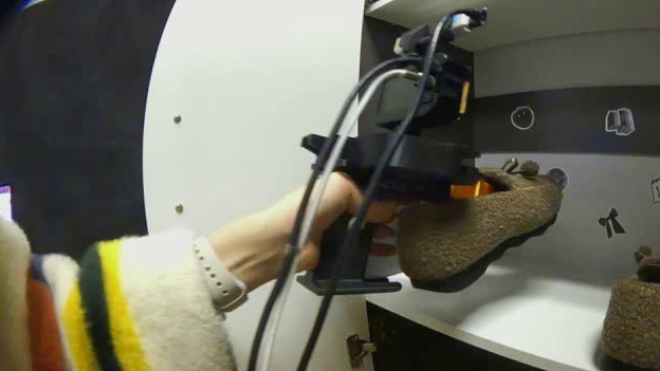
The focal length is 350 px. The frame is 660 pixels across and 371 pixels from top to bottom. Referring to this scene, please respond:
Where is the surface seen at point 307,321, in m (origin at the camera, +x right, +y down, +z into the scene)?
(-0.037, 0.188, 0.390)

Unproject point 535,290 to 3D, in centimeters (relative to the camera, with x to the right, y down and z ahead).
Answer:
(25.4, 14.7, 34.4)

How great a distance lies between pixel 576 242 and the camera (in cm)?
39.6

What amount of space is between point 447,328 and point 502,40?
53.6 cm

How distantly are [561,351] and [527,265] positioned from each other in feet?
0.891

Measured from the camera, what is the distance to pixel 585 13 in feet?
1.053

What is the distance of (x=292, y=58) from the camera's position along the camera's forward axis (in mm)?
395

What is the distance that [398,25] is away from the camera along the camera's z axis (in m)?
0.490

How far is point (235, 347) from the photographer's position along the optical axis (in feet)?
1.139

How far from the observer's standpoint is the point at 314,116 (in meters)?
0.411

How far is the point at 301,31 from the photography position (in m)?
0.399

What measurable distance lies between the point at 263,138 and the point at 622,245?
504 millimetres

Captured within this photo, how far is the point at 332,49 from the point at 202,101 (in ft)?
0.610

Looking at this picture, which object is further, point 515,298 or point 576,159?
point 576,159

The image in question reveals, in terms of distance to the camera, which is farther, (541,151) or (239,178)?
(541,151)

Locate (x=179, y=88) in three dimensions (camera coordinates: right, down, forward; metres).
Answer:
(-0.172, -0.122, 0.329)

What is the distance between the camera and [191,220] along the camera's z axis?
13.28 inches

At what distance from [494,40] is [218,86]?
45.9cm

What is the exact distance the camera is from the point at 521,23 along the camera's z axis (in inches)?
16.25

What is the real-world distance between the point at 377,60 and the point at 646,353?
1.645 feet

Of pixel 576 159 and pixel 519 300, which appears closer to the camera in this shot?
pixel 519 300
